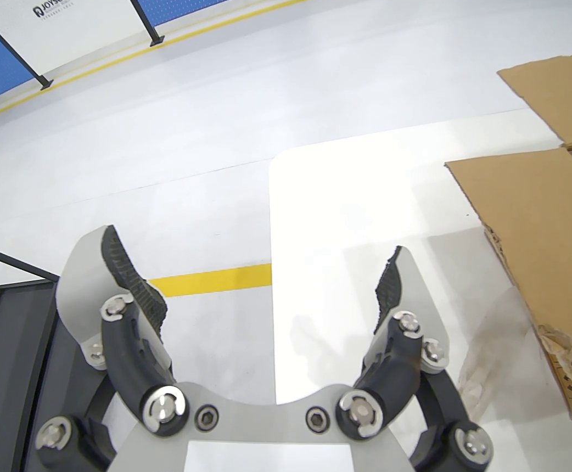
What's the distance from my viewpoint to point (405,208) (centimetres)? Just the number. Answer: 41
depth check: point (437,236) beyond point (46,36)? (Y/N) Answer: N
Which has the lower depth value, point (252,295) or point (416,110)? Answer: point (252,295)
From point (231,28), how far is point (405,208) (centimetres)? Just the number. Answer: 250
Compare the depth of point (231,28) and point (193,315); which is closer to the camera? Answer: point (193,315)
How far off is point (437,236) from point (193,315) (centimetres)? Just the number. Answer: 95
